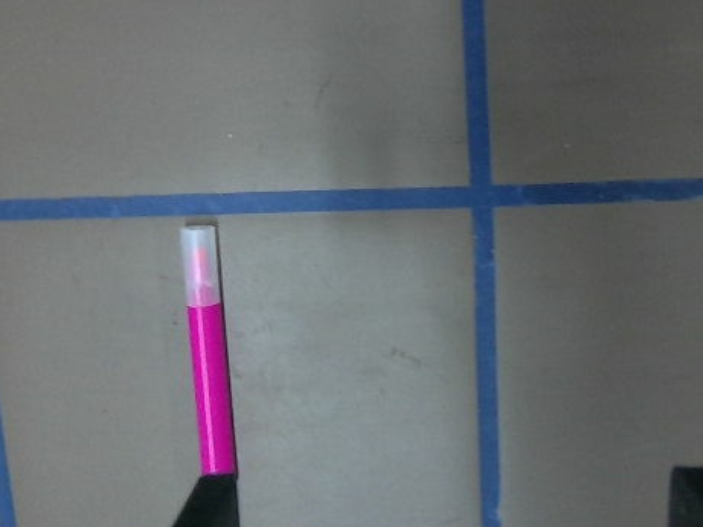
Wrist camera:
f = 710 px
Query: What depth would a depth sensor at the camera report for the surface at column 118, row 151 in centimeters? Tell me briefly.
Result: Approximately 33cm.
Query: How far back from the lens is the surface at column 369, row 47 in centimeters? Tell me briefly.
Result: Roughly 31cm from the viewpoint.
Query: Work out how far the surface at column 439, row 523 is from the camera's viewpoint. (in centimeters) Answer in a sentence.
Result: It's 36cm away.
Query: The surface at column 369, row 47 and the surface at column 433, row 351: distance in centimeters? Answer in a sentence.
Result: They're about 15cm apart.
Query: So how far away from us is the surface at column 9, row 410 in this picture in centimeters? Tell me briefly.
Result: Somewhere near 36cm.
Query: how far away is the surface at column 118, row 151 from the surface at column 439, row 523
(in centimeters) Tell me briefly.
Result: approx 24cm
